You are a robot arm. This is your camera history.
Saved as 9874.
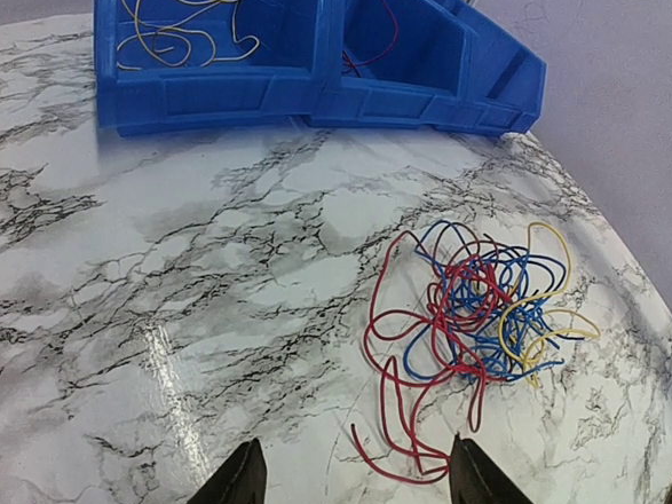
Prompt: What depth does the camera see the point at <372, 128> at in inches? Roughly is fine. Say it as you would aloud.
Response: fourteen inches

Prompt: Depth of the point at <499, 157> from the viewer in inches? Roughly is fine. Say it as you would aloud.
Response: sixteen inches

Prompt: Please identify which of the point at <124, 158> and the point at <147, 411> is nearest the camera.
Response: the point at <147, 411>

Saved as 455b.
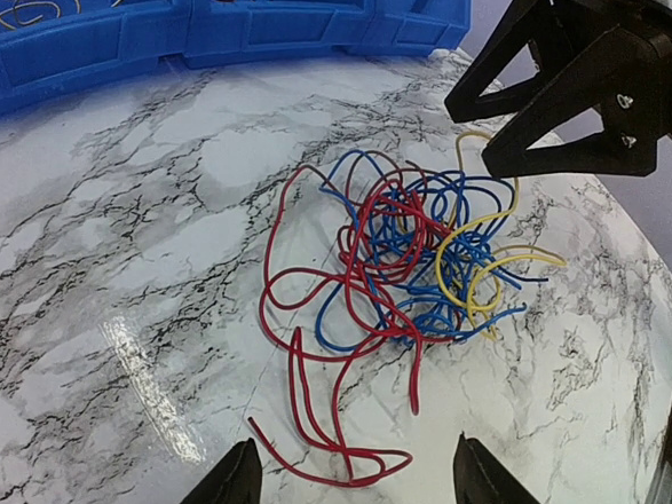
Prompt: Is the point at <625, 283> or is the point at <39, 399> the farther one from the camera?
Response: the point at <625, 283>

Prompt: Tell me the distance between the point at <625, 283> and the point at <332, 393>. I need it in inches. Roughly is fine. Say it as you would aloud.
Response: twelve inches

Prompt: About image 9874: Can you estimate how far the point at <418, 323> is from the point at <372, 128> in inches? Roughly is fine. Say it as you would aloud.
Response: eight inches

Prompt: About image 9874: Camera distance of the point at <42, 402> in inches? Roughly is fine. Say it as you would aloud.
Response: five inches

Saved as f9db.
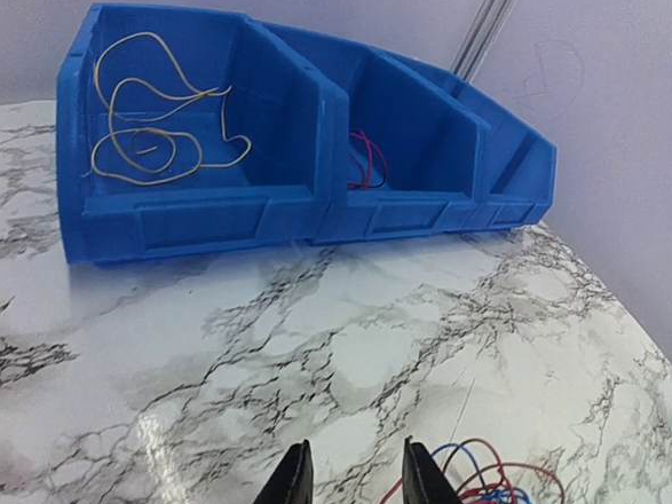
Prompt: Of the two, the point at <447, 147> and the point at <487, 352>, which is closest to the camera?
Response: the point at <487, 352>

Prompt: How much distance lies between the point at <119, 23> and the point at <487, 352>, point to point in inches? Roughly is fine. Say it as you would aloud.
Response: sixteen inches

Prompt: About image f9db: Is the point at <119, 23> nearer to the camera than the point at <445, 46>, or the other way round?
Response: the point at <119, 23>

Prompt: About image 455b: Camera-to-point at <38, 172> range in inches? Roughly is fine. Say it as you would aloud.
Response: six inches

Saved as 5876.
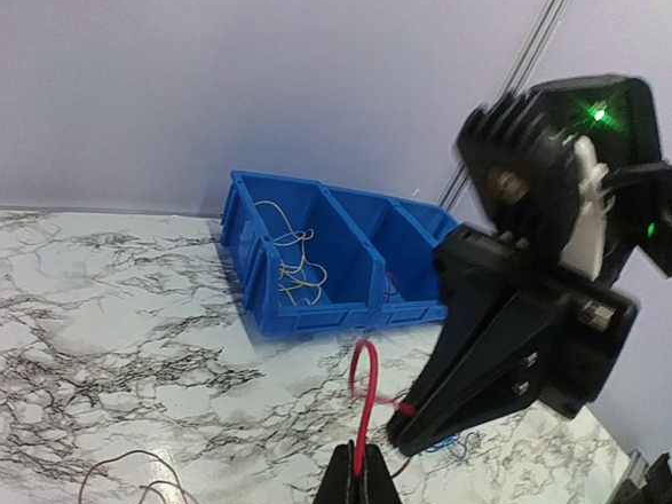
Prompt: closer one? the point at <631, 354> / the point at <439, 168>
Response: the point at <631, 354>

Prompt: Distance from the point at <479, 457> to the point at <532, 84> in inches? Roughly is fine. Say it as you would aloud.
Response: thirty-one inches

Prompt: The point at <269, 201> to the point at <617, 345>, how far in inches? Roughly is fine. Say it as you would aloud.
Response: twenty-one inches

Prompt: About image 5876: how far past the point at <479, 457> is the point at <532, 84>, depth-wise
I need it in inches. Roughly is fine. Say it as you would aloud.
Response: thirteen inches

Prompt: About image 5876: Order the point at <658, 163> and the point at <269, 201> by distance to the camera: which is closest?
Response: the point at <658, 163>

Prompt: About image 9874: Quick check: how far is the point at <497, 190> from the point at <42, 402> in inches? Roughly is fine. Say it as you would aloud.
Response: sixteen inches

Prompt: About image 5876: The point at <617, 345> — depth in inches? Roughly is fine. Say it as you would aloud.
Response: five inches

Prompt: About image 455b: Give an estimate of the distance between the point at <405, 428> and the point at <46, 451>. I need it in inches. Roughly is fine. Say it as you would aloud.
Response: six inches

